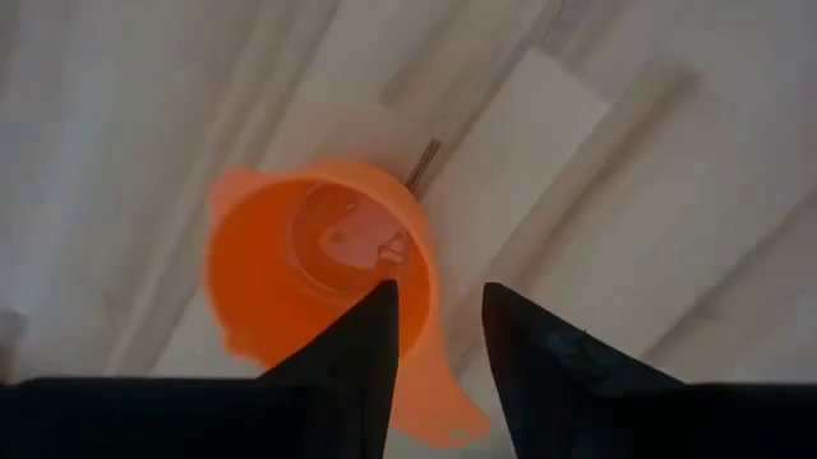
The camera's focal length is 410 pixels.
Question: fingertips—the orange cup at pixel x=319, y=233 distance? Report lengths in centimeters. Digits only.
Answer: 9.6

